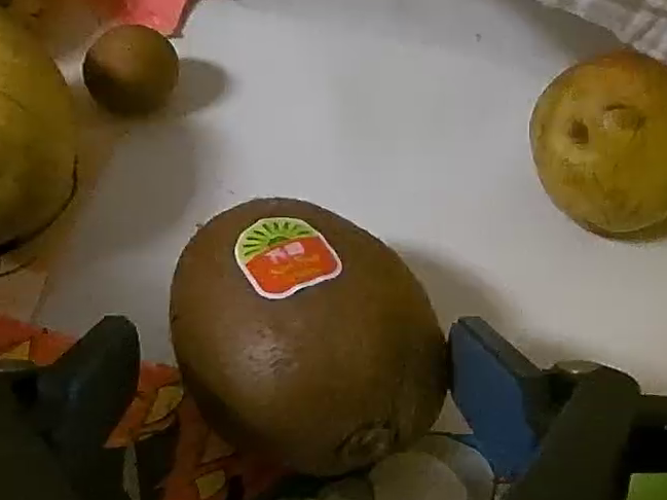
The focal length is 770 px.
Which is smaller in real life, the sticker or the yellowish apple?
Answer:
the sticker
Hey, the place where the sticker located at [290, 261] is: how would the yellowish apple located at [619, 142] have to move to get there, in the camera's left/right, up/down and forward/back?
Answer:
8.6 centimetres to the left, 2.3 centimetres down, 4.6 centimetres back
